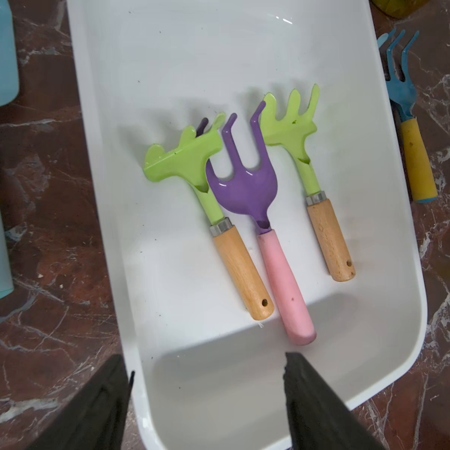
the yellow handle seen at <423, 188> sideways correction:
0.278 metres right.
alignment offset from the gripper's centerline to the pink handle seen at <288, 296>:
0.074 metres right, 0.068 metres down.
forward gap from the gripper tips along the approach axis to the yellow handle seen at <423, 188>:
0.243 metres.
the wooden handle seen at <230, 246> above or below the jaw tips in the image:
Above.
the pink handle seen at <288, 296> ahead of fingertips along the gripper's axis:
0.112 metres.
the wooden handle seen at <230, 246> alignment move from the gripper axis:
0.021 metres right, 0.023 metres down.
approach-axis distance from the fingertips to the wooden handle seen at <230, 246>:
0.119 metres.
